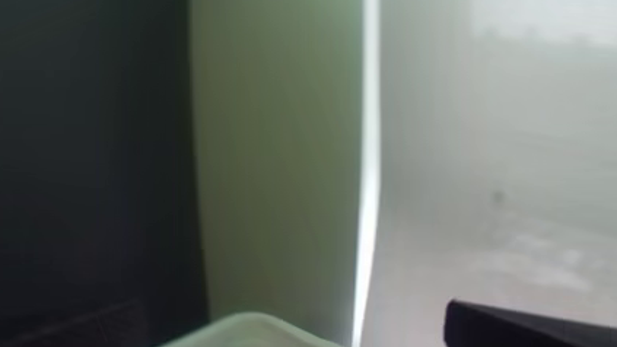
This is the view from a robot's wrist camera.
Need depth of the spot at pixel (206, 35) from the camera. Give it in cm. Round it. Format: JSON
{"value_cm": 116}
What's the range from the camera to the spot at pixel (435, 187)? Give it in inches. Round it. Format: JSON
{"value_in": 31}
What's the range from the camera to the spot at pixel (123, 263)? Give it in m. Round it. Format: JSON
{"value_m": 1.17}
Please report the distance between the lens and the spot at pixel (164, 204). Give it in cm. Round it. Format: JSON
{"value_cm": 124}
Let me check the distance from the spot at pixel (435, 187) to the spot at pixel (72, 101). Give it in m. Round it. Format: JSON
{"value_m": 0.78}
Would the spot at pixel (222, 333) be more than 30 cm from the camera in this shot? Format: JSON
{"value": true}
